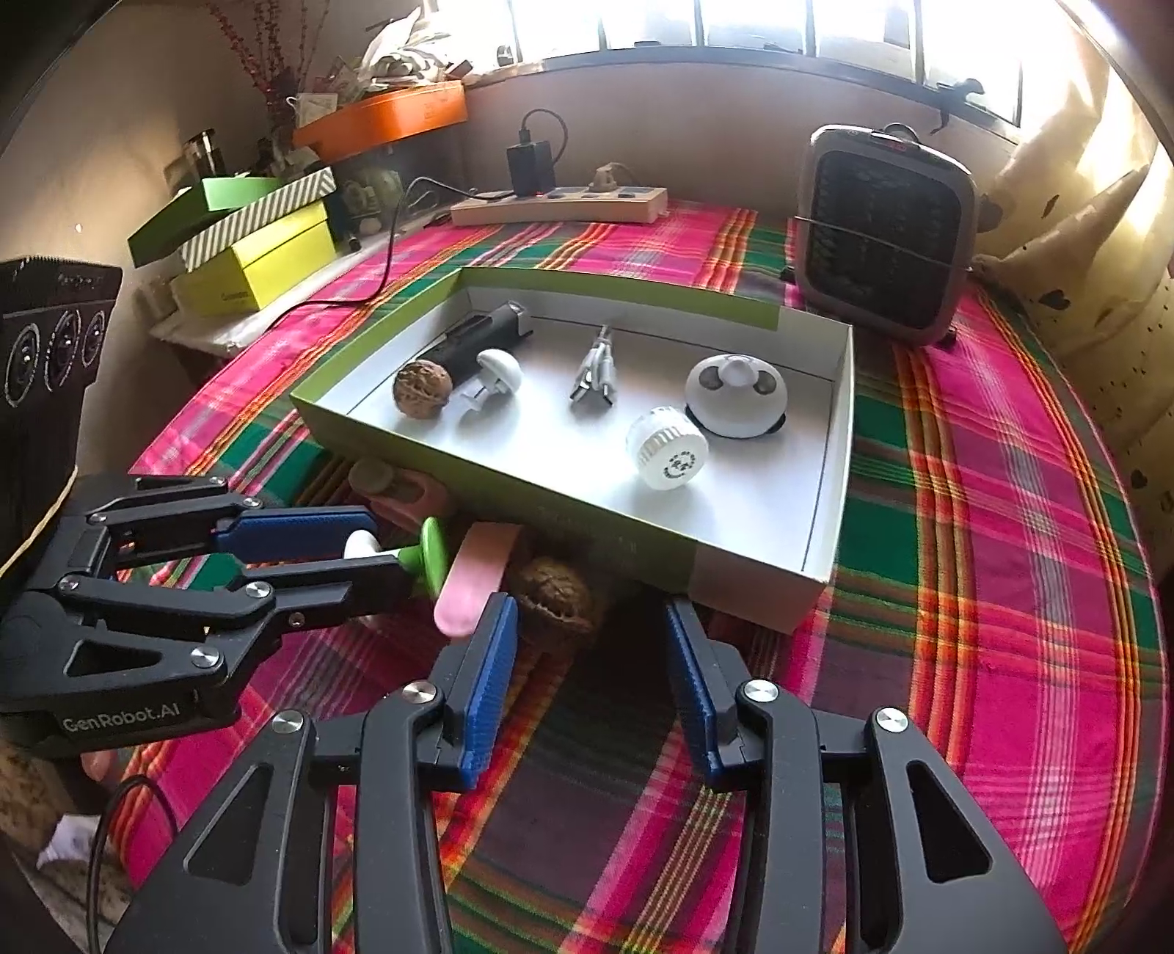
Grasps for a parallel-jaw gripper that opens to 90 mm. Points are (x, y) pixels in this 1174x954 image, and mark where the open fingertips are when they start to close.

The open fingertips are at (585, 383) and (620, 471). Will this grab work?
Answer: No

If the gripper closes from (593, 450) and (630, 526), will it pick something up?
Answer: No

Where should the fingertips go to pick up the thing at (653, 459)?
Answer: [[602, 485], [721, 448]]

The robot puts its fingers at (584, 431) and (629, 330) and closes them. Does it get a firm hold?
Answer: No

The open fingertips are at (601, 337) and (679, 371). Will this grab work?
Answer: No

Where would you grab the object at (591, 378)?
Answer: [[568, 368], [641, 378]]

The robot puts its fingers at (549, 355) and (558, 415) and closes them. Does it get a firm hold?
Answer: No

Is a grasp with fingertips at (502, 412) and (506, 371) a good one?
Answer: Yes

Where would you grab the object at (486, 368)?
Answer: [[469, 426], [548, 364]]

